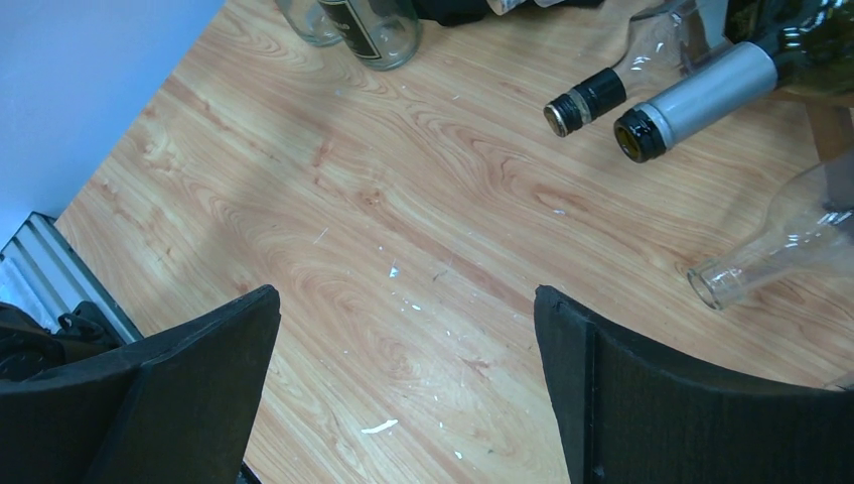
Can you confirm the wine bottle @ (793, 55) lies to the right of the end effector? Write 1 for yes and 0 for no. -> 1
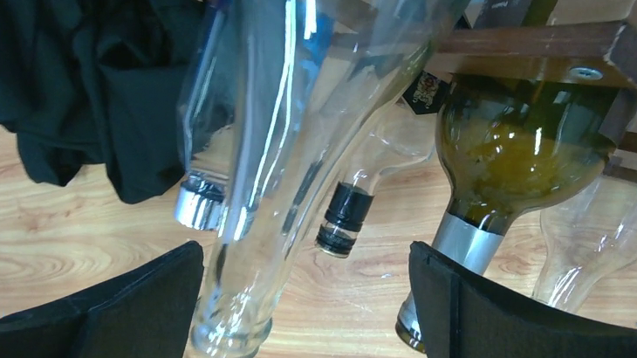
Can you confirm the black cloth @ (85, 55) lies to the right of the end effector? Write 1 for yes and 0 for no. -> 0
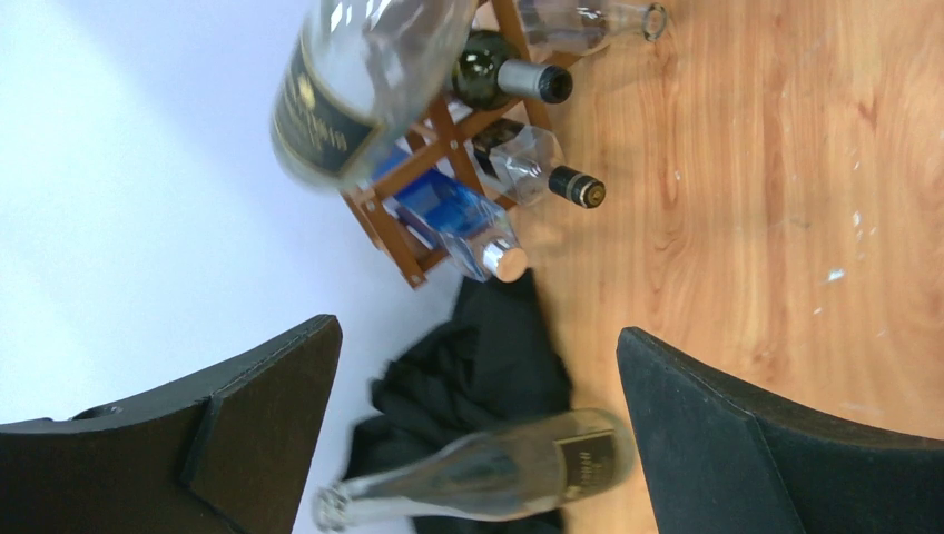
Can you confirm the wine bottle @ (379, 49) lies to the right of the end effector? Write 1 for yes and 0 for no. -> 0
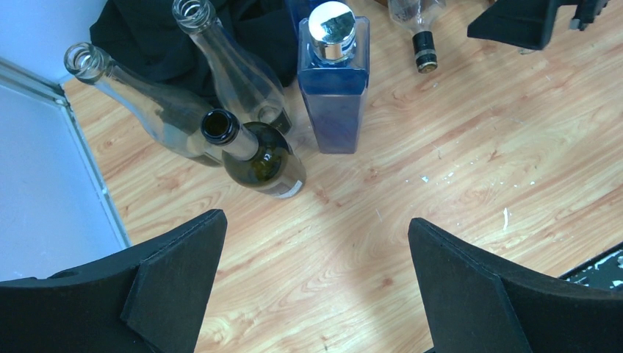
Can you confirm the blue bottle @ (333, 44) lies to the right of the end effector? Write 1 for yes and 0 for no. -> 1
